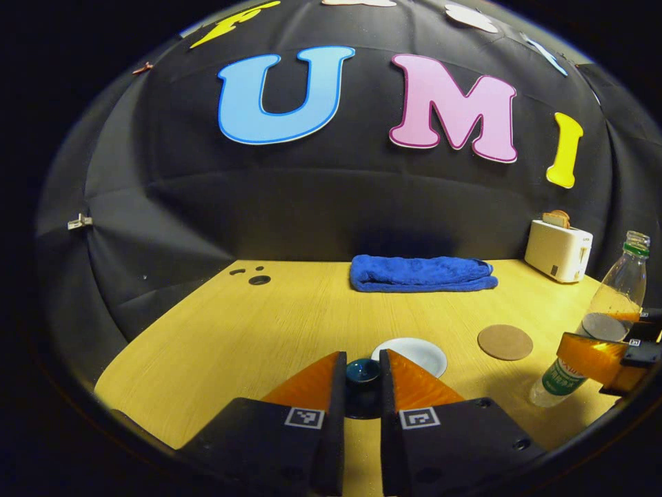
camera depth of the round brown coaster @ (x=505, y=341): 22.0 cm.
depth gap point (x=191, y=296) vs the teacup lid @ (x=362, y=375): 30.9 cm.
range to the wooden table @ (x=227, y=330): 30.8 cm.
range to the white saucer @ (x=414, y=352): 20.1 cm.
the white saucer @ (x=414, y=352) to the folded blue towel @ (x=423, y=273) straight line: 29.6 cm.
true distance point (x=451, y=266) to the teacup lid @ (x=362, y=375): 45.8 cm.
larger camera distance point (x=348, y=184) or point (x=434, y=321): Point (x=348, y=184).
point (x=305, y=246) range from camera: 56.9 cm.
